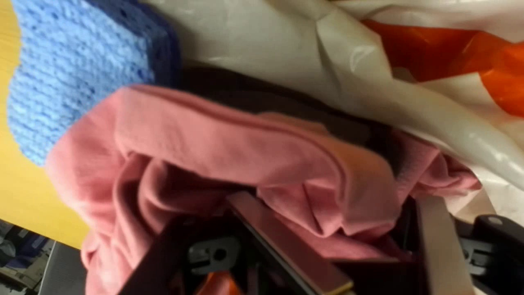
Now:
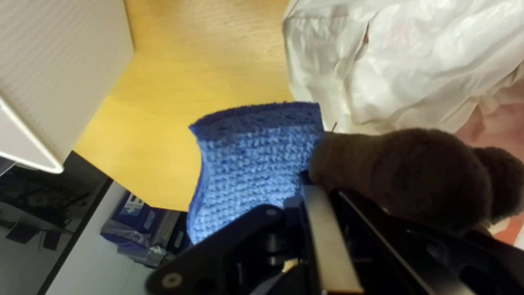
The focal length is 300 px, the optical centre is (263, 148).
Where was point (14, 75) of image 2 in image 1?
out of view
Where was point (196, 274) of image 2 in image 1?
on the gripper
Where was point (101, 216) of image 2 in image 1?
out of view
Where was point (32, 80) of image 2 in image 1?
out of view
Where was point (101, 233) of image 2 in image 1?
out of view
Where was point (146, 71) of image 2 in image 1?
out of view
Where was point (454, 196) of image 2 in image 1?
moved
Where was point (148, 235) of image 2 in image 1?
out of view
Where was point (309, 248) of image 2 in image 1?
on the gripper
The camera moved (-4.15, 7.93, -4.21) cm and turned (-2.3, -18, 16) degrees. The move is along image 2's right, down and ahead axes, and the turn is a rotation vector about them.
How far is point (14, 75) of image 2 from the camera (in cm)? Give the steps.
Same point in image 1: out of view, so can't triangulate
Depth by eye ≈ 19.3 cm
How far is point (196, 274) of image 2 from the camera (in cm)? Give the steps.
Same point in image 1: it moves with the camera, so can't triangulate
Depth by eye ≈ 8.1 cm
